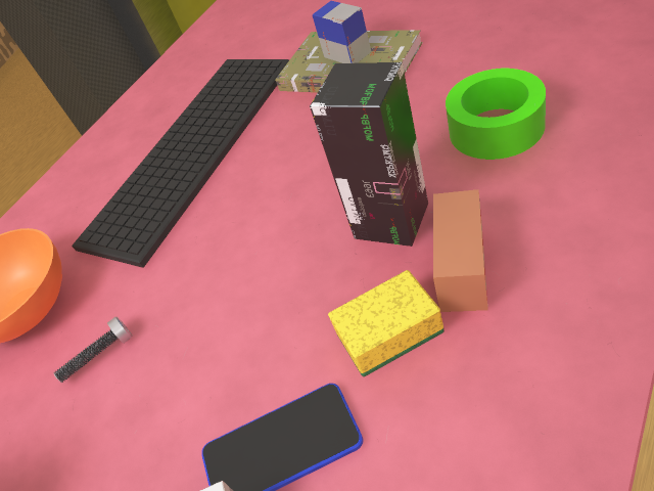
Prompt: How far does the camera sit from the box @ [341, 32]? A rough figure will do.
Response: 83 centimetres

Prompt: Need to know if the sponge @ [386, 322] is further from the camera than the spot at pixel [283, 222].
Response: nope

Prompt: Check the photo: how much farther is the spot at pixel [277, 246] than the block @ [459, 252]? A rough figure will do.
Response: 15 centimetres

